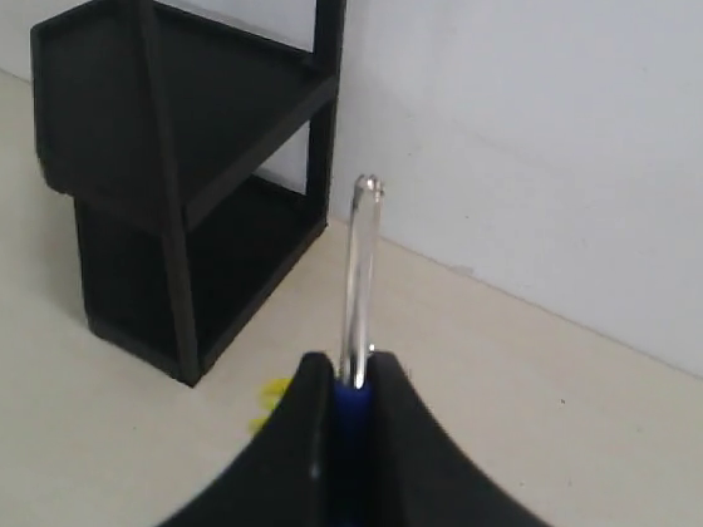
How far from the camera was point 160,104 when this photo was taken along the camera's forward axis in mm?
299

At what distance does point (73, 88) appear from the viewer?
44.7 centimetres

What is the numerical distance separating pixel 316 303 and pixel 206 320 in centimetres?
10.3

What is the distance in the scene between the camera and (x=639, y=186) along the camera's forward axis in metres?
0.460

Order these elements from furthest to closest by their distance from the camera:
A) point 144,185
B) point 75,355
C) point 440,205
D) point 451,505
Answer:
point 440,205, point 75,355, point 144,185, point 451,505

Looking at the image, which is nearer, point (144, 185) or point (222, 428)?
point (144, 185)

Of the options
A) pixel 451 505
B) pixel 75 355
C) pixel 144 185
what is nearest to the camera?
pixel 451 505

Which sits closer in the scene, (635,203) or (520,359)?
(635,203)

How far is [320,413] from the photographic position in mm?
93

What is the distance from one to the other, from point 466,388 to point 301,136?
0.278 meters

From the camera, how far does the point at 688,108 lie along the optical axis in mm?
409

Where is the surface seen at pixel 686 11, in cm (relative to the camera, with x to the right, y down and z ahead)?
(20.4, -15.4, 37.4)

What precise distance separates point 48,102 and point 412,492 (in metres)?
0.446

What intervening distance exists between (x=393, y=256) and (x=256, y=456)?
54.2 centimetres

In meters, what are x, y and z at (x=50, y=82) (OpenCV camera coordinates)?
(-0.220, -0.133, 0.452)

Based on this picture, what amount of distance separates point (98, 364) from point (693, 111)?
472 mm

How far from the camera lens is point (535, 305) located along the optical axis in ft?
1.922

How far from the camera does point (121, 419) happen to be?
18.37 inches

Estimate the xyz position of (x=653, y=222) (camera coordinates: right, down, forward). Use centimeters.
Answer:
(23.0, -3.1, 47.4)

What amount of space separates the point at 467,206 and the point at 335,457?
1.544ft

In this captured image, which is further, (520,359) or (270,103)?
(520,359)

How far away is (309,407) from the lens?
0.094 m

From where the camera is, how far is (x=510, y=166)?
50.4 centimetres
